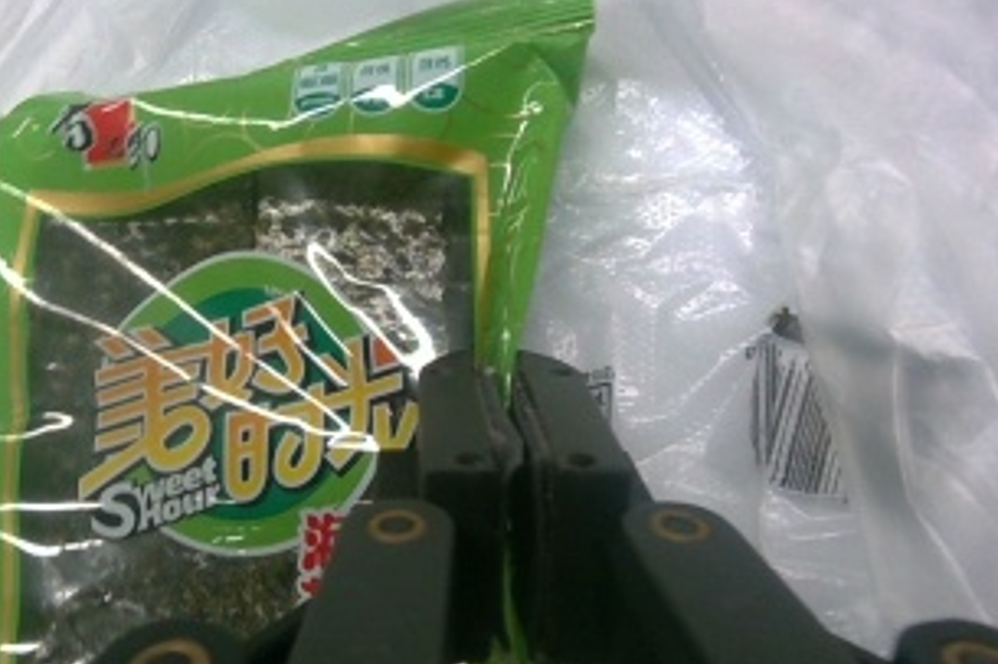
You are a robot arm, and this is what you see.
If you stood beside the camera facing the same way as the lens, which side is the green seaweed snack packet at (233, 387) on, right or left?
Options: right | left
left
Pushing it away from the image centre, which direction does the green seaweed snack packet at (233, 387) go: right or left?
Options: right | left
left
